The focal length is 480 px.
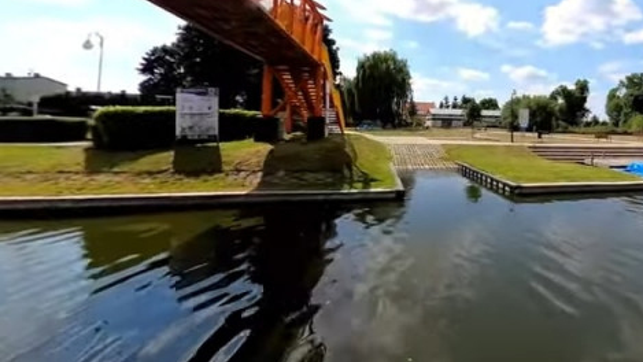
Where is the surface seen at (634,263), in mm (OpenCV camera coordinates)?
(6281, 1694, 8606)

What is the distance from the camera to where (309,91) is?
2693 centimetres

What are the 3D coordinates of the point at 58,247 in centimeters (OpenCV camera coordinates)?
(-481, 114, 1123)

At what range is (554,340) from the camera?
588cm

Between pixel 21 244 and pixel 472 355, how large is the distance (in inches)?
373

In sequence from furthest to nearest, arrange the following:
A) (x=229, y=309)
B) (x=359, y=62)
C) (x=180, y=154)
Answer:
(x=359, y=62) > (x=180, y=154) > (x=229, y=309)

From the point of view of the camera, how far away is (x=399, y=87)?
2092 inches

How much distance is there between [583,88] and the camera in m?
63.0

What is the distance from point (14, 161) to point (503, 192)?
16.4m

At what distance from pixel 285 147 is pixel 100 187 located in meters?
7.49

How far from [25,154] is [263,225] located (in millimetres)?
10409

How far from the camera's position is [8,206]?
49.4 ft

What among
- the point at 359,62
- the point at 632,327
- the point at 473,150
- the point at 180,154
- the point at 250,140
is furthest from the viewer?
the point at 359,62

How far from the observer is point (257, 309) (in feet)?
24.6

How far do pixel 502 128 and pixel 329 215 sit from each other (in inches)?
2140

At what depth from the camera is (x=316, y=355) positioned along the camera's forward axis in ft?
19.7

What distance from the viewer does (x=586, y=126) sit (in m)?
59.9

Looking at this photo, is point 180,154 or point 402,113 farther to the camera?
point 402,113

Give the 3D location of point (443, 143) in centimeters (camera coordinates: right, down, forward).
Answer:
(856, -262, 3126)

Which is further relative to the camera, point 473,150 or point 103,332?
point 473,150

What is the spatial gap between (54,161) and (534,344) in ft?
55.3

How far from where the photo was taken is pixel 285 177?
1749 cm

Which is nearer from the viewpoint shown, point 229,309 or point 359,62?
point 229,309
